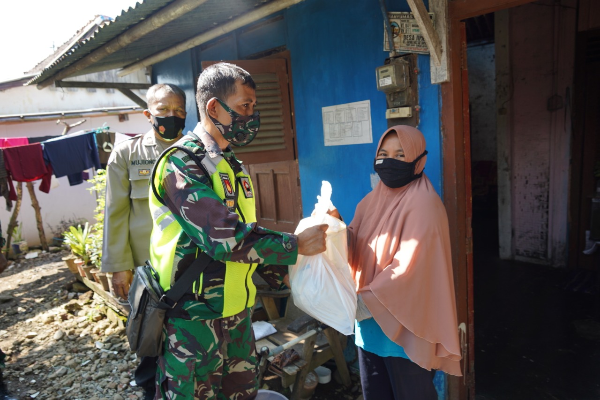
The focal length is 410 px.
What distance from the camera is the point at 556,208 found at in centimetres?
518

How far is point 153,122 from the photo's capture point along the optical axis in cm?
292

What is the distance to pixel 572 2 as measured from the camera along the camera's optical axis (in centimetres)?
464

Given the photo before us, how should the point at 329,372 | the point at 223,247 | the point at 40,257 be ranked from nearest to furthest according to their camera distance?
the point at 223,247 → the point at 329,372 → the point at 40,257

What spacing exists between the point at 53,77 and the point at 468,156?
558cm

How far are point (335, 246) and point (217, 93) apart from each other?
2.96 ft

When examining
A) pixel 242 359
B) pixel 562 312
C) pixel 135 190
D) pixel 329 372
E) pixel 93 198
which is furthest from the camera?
pixel 93 198

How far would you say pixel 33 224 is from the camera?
10531mm

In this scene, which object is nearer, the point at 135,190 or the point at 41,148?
the point at 135,190

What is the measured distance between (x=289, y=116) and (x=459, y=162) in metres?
1.72

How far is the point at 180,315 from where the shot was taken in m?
1.76

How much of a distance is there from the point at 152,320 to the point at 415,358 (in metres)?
1.25

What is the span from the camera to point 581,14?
4.63 m

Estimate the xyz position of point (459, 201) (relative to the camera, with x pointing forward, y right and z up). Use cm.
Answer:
(257, 100, -1)

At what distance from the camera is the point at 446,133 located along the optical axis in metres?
2.51

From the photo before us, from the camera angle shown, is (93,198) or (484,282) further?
(93,198)

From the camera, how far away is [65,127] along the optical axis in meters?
8.58

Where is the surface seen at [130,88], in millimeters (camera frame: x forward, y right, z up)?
(5914, -2460, 1619)

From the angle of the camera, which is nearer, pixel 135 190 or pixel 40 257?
pixel 135 190

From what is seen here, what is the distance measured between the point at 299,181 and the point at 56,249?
341 inches

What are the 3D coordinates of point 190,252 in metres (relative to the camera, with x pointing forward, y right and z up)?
(1.71, -0.46, -0.22)

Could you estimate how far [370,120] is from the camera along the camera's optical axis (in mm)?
3004

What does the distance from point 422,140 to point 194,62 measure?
350cm
